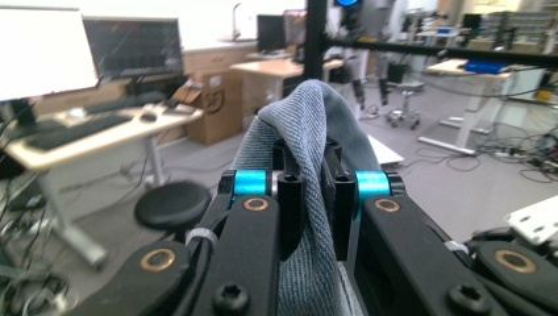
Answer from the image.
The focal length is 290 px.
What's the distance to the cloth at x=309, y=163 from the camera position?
9.6 centimeters
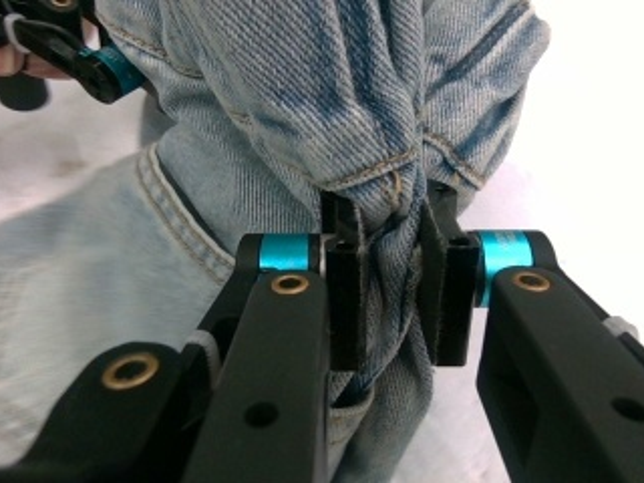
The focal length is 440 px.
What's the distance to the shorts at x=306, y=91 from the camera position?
9.0 centimeters
